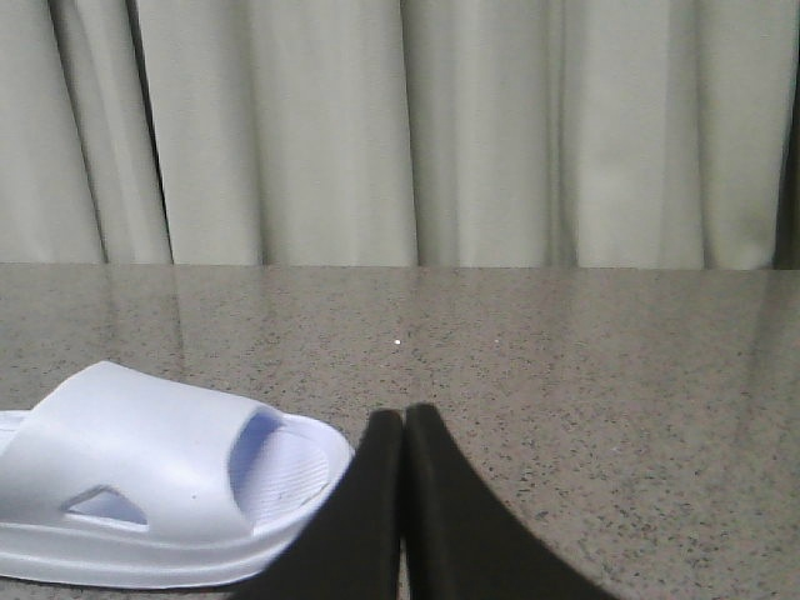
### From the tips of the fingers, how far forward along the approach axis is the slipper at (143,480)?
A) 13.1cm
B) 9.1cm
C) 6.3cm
B

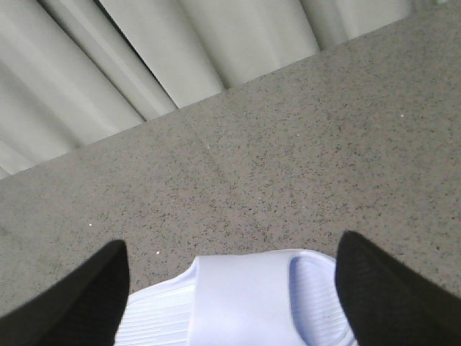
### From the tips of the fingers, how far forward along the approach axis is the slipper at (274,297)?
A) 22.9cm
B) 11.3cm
B

